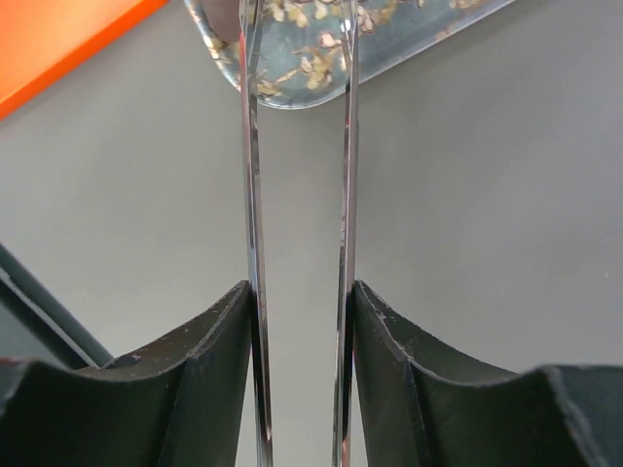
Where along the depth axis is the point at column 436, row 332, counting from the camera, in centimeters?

23.5cm

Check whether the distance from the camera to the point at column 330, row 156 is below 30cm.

yes

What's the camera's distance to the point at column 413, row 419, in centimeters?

6.2cm

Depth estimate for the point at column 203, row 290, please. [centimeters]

25.6cm

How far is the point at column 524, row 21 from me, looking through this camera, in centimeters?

18.3cm

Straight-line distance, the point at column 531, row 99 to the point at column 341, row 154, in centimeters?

10.0cm

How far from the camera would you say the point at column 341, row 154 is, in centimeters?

21.5cm

